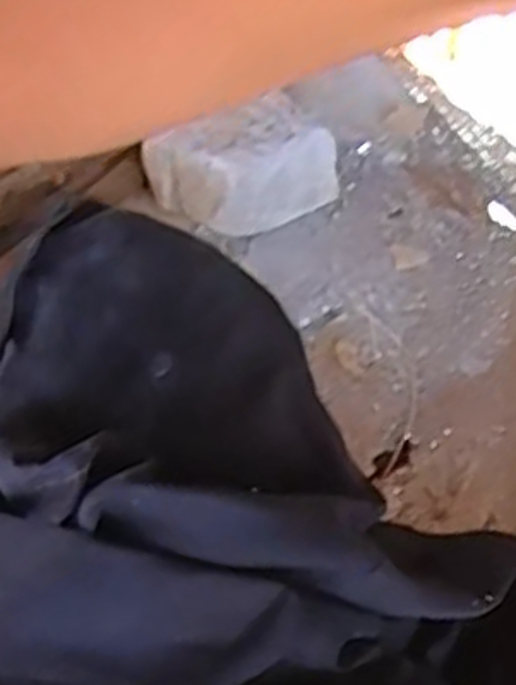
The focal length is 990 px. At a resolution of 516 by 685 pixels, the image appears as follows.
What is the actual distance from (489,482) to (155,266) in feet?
1.007

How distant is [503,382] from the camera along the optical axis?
0.788 meters

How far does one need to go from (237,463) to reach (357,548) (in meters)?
0.105

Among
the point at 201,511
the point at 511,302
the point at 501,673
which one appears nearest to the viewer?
the point at 201,511

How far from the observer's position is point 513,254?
86.5cm

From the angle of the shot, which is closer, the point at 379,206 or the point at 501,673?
the point at 501,673

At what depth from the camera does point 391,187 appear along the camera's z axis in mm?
923

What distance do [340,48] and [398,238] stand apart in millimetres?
601

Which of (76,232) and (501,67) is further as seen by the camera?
(501,67)

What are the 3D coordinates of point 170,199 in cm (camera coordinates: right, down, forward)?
(-7.6, -12.4, 86.9)

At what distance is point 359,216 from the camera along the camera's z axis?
0.895 m

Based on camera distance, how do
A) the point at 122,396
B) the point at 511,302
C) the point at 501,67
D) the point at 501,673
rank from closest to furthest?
the point at 122,396 → the point at 501,673 → the point at 511,302 → the point at 501,67

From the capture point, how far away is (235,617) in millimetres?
485

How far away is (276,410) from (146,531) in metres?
0.157

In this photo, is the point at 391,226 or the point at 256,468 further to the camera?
the point at 391,226

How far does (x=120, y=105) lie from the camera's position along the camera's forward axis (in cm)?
31.6

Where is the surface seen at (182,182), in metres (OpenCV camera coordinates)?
(-0.063, -0.133, 0.836)

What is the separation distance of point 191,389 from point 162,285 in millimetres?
71

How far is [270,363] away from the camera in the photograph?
626 millimetres

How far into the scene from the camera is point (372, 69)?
1.015 m

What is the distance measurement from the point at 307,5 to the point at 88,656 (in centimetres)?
32.4

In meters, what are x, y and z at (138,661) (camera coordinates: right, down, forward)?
(-0.058, 0.153, 0.467)

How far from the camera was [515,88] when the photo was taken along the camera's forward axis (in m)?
1.942
